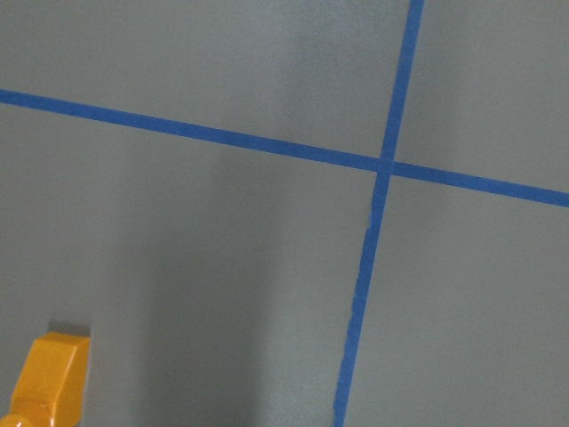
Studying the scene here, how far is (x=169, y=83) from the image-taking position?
0.982 ft

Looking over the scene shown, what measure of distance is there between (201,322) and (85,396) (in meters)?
0.103

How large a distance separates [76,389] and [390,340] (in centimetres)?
22.7

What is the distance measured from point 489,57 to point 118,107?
10.63 inches

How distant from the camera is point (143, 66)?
300 millimetres

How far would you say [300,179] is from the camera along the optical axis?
29.8 cm

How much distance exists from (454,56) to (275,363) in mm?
256

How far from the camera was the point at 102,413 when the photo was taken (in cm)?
30.3

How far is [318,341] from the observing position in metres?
0.299

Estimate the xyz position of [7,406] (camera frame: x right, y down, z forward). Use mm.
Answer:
(-208, 145, 305)

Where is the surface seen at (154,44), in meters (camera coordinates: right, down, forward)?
(-0.096, -0.122, 0.299)

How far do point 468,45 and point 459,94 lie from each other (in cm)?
3.6

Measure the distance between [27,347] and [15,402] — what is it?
48 millimetres

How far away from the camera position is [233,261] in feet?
0.983

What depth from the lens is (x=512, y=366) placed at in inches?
11.64

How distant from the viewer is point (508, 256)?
0.968 feet

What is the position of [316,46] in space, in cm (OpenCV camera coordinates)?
(2.3, -11.9, 29.7)

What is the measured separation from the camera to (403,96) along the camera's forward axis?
29.5 cm
